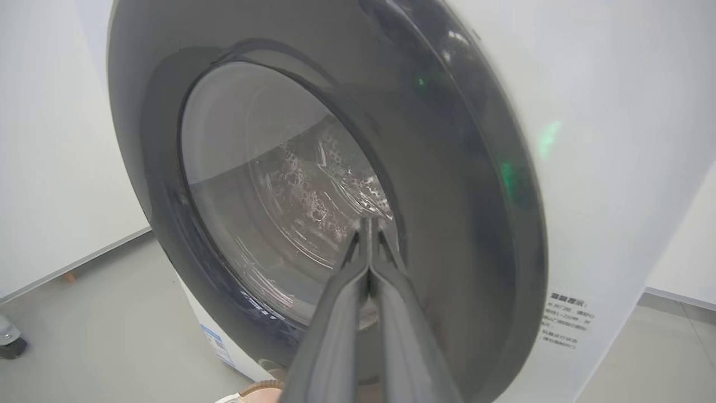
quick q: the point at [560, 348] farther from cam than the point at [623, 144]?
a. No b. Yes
b
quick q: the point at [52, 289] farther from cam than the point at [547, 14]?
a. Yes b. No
a
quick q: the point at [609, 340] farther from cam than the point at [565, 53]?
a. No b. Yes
b
